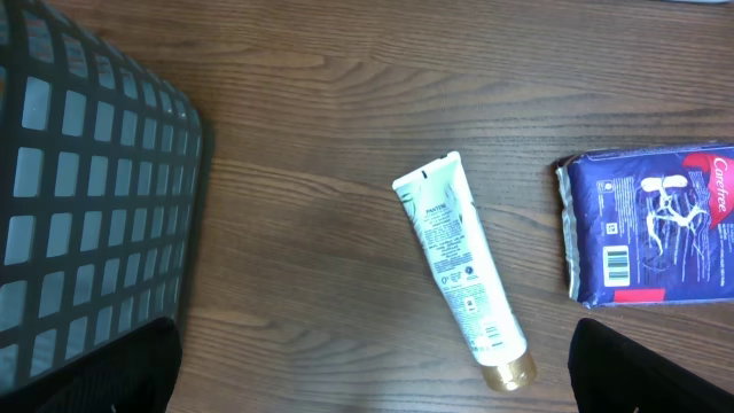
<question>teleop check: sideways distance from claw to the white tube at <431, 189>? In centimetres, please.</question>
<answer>5.9 centimeters right</answer>
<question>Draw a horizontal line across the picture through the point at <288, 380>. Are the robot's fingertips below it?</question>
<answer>No</answer>
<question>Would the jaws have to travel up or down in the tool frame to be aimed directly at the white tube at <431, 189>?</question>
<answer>Down</answer>
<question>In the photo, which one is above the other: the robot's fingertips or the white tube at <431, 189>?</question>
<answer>The white tube at <431, 189></answer>
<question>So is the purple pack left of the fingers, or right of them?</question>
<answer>Right</answer>
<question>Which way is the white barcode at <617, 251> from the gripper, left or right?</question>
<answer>Right</answer>
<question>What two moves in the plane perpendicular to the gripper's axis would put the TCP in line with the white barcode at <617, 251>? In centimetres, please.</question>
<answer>20.1 centimeters right, 9.1 centimeters down</answer>
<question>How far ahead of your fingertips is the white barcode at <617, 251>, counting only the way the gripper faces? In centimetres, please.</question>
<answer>18.2 centimeters</answer>
